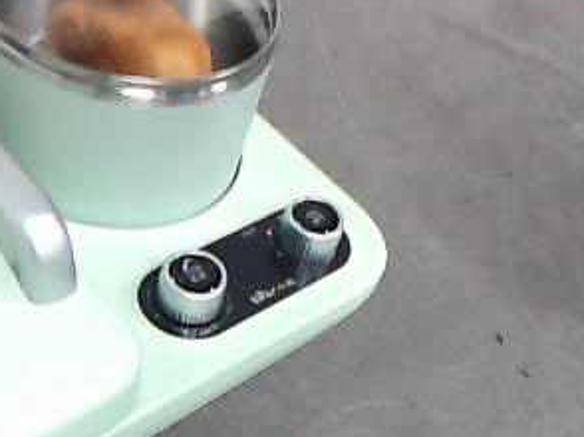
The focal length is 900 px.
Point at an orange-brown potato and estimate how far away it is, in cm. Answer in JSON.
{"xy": [106, 26], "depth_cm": 44.9}
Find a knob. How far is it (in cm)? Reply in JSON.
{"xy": [191, 279], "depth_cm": 43.5}
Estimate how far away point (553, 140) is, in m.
0.704
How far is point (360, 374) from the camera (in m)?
0.516
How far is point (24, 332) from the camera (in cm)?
37.7
